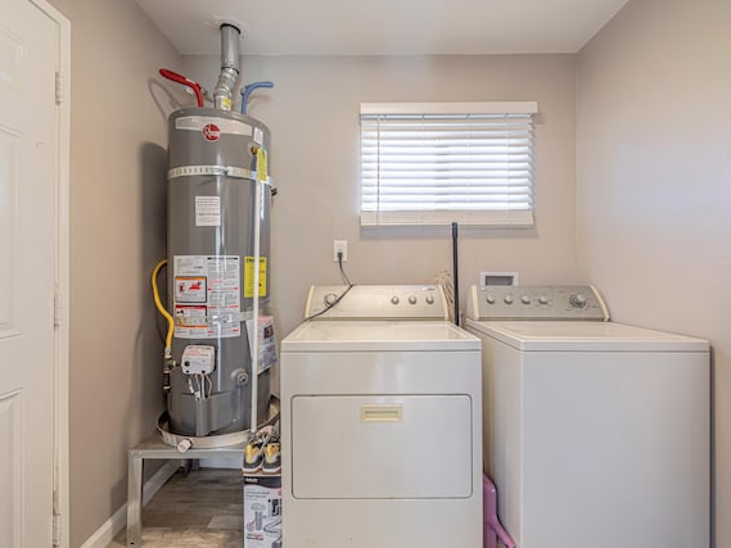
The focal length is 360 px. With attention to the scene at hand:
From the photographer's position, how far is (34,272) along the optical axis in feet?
3.77

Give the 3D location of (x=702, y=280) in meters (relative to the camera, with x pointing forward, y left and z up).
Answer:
(1.28, -1.18, -0.02)

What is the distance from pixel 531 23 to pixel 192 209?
74.1 inches

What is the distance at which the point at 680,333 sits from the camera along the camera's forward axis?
1.36m

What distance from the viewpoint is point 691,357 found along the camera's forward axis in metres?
1.20

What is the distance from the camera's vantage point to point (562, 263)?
209 cm

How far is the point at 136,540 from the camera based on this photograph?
1449mm

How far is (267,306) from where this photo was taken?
1.85 m

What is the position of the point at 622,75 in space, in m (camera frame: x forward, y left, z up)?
(1.68, -1.19, 0.93)

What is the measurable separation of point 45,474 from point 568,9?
2.84 metres

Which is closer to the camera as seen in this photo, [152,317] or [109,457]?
[109,457]

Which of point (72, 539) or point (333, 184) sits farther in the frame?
point (333, 184)

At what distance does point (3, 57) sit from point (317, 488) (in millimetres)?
1660

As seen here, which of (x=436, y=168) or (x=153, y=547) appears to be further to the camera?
(x=436, y=168)

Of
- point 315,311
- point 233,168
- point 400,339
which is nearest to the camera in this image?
point 400,339

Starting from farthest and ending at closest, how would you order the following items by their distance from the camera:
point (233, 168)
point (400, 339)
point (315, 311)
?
point (315, 311) > point (233, 168) > point (400, 339)

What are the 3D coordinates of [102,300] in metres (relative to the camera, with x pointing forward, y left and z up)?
(1.45, 1.07, -0.11)

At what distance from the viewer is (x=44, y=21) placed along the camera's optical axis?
118 centimetres

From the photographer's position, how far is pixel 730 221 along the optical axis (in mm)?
1184

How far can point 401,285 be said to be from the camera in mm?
1981

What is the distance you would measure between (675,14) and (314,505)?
7.46 ft

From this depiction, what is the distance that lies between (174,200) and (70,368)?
0.77 m

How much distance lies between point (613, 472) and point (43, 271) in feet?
6.52
